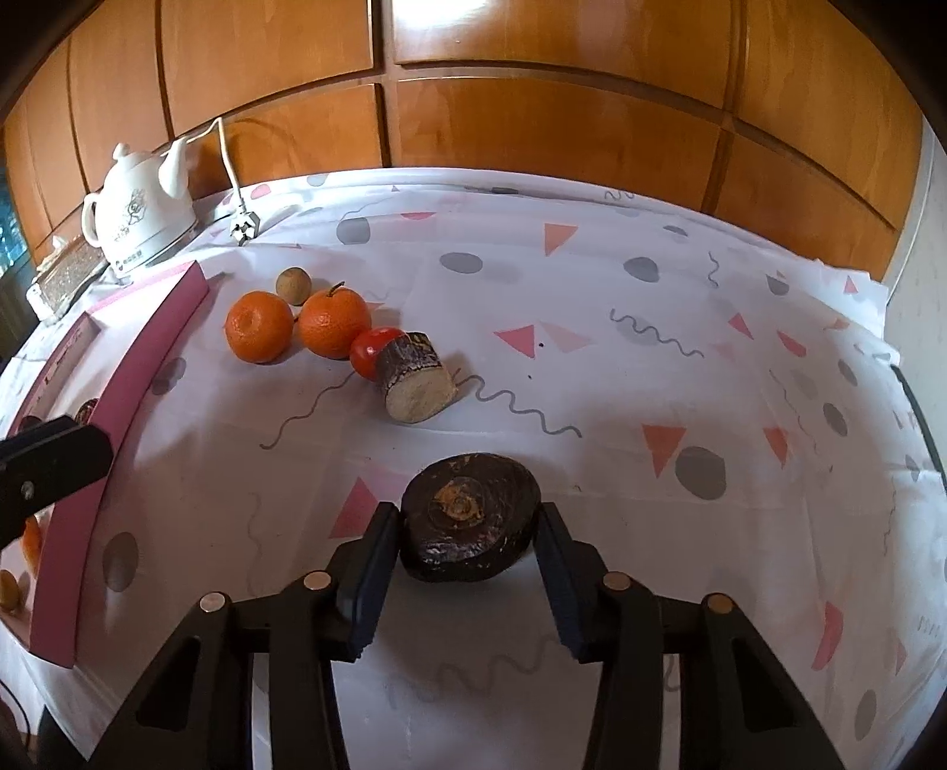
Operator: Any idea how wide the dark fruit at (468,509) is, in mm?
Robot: 40 millimetres.
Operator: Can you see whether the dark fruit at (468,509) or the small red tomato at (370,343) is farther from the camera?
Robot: The small red tomato.
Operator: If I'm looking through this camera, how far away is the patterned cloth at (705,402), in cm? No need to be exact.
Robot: 17 centimetres.
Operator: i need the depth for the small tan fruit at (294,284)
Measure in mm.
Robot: 209 millimetres.
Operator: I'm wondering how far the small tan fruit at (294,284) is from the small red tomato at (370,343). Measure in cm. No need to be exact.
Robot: 9 centimetres.
